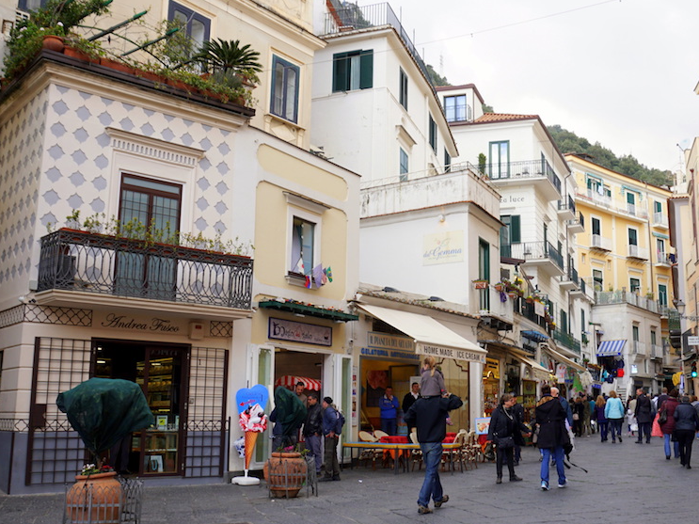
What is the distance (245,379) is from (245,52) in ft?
20.3

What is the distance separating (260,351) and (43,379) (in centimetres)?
384

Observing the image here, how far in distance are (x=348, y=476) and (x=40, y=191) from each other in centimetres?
717

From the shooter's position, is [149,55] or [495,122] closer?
[149,55]

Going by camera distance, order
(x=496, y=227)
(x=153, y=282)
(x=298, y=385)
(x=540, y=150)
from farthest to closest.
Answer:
1. (x=540, y=150)
2. (x=496, y=227)
3. (x=298, y=385)
4. (x=153, y=282)

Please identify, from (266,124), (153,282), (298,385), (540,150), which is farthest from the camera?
(540,150)

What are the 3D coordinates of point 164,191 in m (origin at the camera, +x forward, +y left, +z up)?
(14.22, 3.18, 1.23)

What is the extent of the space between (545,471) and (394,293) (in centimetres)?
795

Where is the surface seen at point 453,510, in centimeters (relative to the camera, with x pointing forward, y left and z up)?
(971, -130, -308)

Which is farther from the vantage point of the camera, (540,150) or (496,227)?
(540,150)

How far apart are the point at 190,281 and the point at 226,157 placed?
2.76 meters

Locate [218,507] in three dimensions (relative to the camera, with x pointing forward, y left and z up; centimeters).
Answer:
(1063, 168, -321)

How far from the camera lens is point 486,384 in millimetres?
24017

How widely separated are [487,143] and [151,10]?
74.4ft

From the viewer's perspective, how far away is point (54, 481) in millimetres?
12441

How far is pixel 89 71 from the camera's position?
43.8 ft

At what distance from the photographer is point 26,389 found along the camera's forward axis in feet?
40.8

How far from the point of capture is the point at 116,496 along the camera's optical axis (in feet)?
26.8

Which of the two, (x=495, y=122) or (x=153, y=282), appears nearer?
(x=153, y=282)

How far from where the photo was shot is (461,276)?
21906mm

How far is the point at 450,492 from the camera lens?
467 inches

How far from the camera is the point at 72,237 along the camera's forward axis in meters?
12.4

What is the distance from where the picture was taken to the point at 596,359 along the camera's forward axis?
48.3 metres
